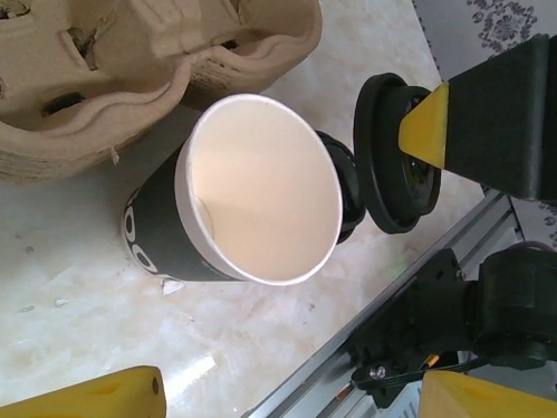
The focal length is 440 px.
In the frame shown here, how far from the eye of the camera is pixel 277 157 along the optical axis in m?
0.229

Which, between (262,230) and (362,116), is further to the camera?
(262,230)

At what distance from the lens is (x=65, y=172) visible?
189 millimetres

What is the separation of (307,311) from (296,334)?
2.1cm

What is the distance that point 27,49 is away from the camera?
206 millimetres

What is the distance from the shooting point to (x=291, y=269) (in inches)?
8.03

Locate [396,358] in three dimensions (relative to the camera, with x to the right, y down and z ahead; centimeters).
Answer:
(10.2, 12.8, 36.8)

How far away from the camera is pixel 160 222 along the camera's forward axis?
0.678 feet

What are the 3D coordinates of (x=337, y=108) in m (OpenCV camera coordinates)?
(0.057, -0.095, 0.422)

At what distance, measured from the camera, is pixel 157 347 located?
26.1 centimetres

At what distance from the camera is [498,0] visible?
1.860 feet

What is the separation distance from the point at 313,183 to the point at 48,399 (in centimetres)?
17.0

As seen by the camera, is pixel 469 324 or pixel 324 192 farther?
pixel 469 324

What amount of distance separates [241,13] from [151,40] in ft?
0.327

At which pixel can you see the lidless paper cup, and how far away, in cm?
(263,187), 24.1 cm

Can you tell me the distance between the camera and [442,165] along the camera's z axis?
0.585 feet

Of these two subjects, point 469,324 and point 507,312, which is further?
point 469,324

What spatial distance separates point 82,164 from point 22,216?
0.071m
